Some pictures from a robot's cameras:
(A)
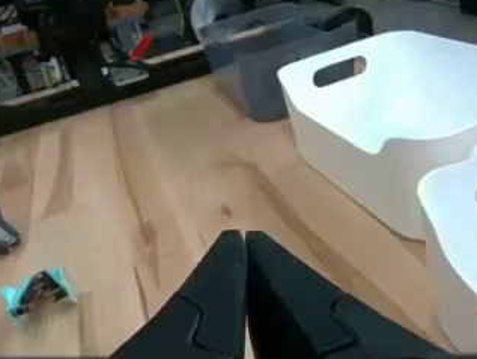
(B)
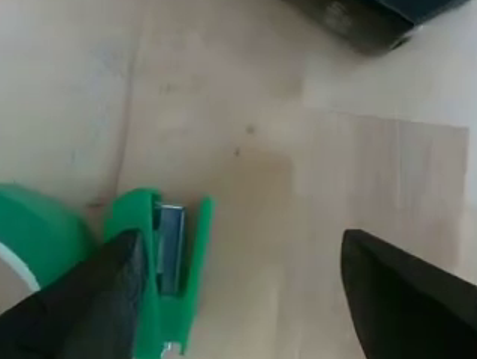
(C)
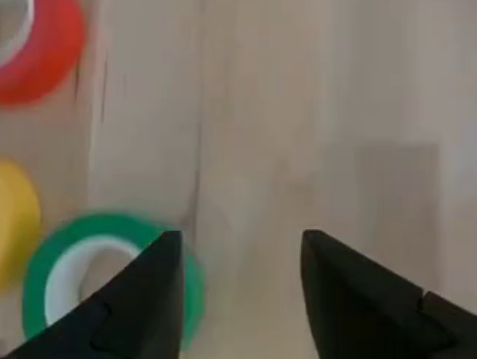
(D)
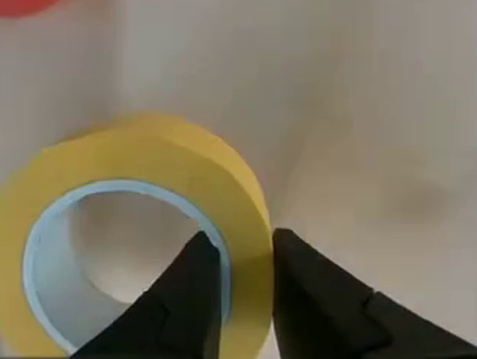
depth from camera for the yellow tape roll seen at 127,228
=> Its depth is about 5.4 in.
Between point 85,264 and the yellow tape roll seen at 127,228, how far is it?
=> Roughly 0.6 in in a straight line.
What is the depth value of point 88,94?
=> Somewhere near 5.0 in.
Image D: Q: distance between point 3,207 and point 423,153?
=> About 4.0 in, straight-line.
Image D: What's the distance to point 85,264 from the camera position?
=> It's roughly 5.4 in from the lens.
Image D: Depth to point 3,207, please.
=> 4.0 in from the camera.
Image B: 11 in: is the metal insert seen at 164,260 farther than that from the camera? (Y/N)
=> N
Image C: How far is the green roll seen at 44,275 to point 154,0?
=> My estimate is 4.6 in.
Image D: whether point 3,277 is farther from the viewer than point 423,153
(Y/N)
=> N
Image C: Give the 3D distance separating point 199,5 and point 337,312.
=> They're about 5.7 in apart.
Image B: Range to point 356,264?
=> Roughly 3.9 in.
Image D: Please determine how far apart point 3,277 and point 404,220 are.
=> Straight line: 4.0 in.
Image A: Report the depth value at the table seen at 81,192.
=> Close to 18.9 in.
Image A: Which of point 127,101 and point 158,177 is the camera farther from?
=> Looks like point 127,101.
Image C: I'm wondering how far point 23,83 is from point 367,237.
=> Roughly 5.6 in.
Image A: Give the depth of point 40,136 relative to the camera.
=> It's roughly 25.3 in from the lens.
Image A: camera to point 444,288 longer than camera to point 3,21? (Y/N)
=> N
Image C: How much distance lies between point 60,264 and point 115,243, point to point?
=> approx 0.9 in
